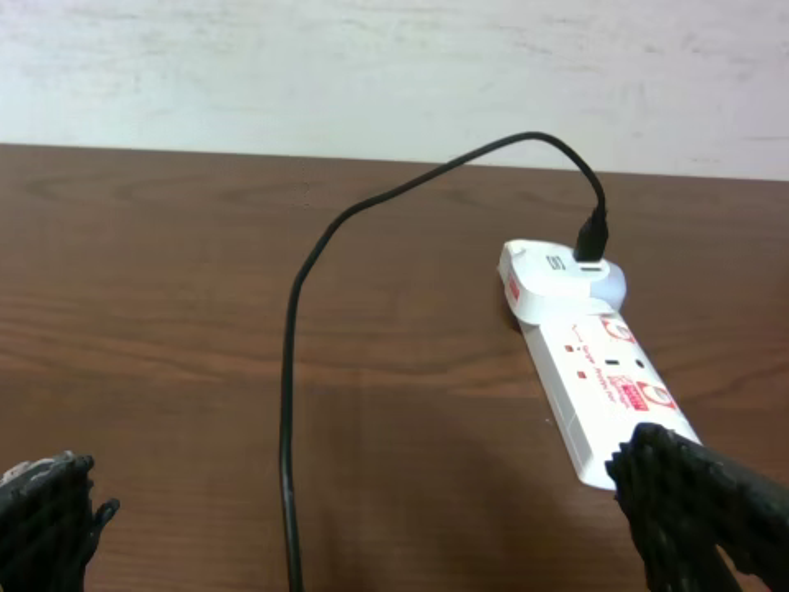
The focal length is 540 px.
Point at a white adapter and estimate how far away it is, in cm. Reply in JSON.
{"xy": [602, 383], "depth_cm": 28.4}
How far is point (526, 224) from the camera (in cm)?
48.6
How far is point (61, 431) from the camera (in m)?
0.288
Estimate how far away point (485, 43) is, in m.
0.524
